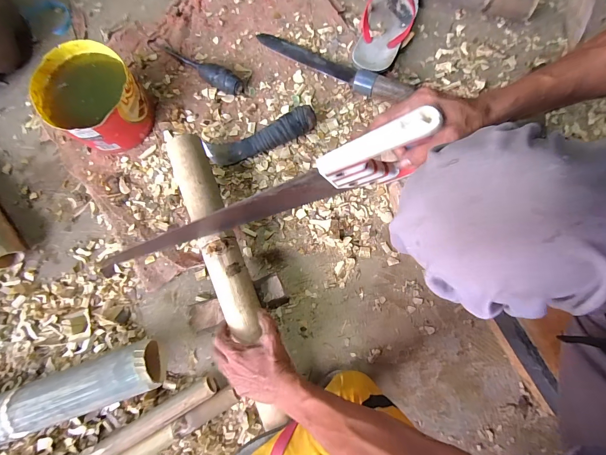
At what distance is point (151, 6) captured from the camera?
60.4 centimetres

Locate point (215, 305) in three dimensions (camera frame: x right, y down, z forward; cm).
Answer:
(-13.9, 12.4, 48.5)

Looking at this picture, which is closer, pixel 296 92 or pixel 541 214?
pixel 541 214

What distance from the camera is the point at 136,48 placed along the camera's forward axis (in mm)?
576

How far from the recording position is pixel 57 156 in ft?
1.82

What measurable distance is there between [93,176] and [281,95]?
1.202 feet

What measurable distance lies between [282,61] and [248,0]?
14.8 cm

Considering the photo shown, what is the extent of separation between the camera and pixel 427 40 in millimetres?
576

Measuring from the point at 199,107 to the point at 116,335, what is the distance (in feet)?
1.37

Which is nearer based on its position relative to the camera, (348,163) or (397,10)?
(348,163)

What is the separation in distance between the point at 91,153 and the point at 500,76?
75.5cm

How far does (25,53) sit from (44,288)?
0.45 m

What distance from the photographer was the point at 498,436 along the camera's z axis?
0.48 metres

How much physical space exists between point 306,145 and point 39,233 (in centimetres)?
49.2

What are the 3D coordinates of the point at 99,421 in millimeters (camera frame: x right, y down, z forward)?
(-308, 294, 461)

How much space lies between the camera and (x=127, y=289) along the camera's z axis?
0.52 m

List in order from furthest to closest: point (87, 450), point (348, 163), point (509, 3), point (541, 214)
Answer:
point (509, 3)
point (87, 450)
point (348, 163)
point (541, 214)

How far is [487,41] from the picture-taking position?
0.57 m

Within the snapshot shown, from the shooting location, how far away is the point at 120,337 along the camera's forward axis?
49.1 centimetres

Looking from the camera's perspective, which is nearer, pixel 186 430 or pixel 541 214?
pixel 541 214

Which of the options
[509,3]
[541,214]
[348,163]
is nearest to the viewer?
[541,214]

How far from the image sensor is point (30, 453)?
1.443 feet

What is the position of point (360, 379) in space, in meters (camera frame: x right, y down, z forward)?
(0.083, 0.220, 0.442)
